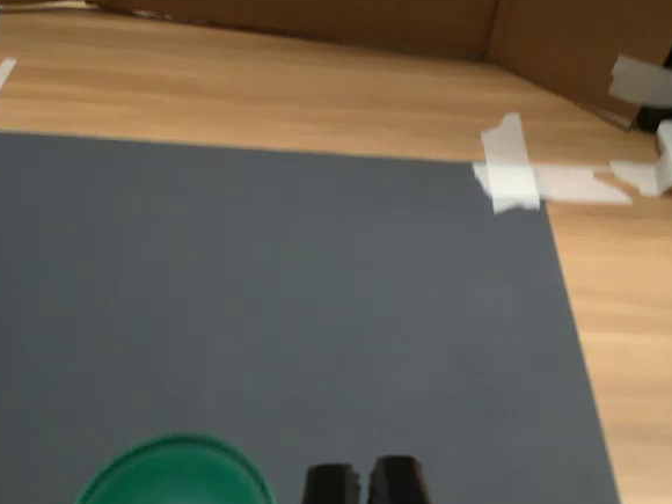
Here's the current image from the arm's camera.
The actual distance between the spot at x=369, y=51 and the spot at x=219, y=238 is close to 22.6cm.
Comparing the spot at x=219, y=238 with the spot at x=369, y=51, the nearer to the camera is the spot at x=219, y=238.
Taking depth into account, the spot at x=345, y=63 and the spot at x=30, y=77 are 22.9cm apart.
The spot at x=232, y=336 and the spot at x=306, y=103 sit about 20.6cm from each other.
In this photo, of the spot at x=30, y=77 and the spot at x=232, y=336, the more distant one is the spot at x=30, y=77.
